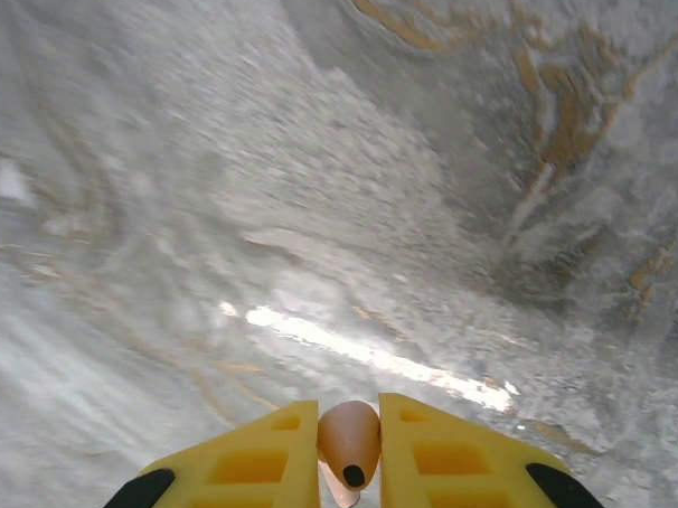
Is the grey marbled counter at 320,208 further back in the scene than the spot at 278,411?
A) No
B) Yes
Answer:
B)
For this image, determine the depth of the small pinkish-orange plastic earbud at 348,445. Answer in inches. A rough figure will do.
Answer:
3 inches
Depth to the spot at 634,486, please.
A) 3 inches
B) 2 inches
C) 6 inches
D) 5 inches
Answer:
D)
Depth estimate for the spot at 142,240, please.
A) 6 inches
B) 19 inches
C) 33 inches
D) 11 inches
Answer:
A)
